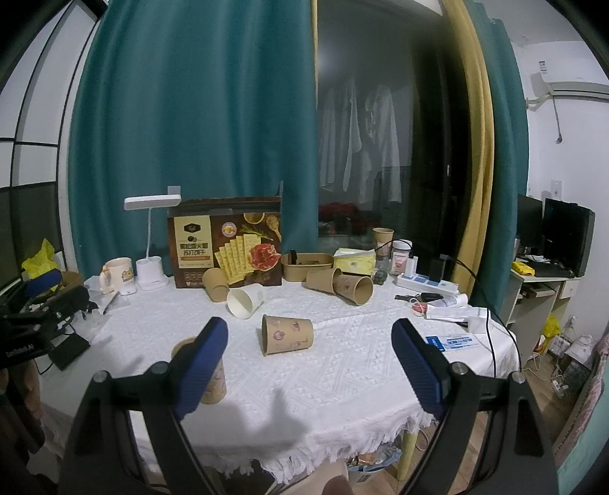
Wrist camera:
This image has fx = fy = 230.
**What depth would a depth sensor at the camera report for the white cup @ 244,301?**
Roughly 19 inches.

**How do the power strip @ 426,283 and the printed brown cup @ 287,334 compare, which is closer to the camera?**
The printed brown cup is closer.

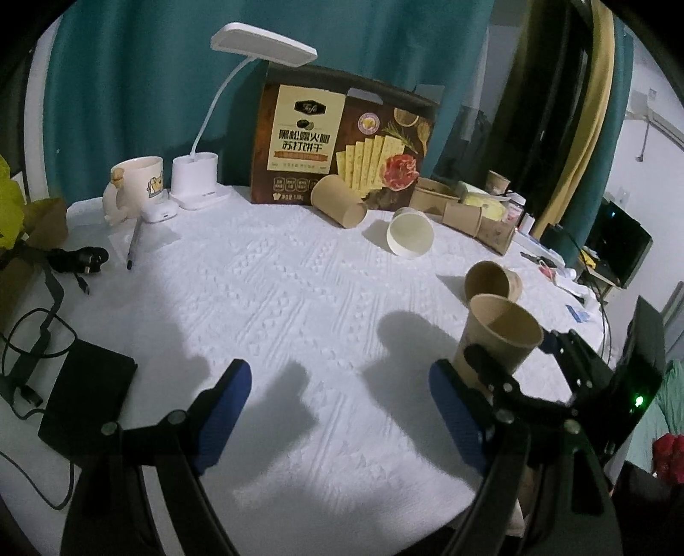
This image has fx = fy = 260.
**What depth would a depth sensor at the camera report for the tabletop @ 299,278?**
Roughly 12 inches.

**How do the spot at pixel 166,291 and the spot at pixel 236,196 compare, which is closer to the camera?**
The spot at pixel 166,291 is closer.

